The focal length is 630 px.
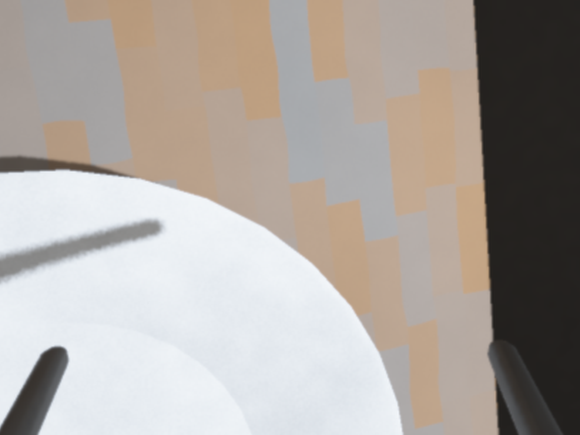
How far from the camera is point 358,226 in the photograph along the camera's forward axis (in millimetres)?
223

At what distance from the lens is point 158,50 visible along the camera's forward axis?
19.4cm

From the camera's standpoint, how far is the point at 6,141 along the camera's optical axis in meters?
0.19

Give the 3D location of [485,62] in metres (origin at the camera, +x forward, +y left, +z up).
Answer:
(0.662, -0.207, 0.165)

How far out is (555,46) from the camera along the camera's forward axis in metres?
0.56

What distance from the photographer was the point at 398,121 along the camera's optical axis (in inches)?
8.70

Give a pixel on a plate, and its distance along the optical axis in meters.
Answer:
[148, 421], 0.210 meters

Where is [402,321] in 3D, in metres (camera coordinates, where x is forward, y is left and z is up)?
(0.235, -0.042, -0.039)

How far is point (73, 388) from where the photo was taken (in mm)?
201

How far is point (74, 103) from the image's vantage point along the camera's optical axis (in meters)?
0.19

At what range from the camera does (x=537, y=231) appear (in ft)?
2.06
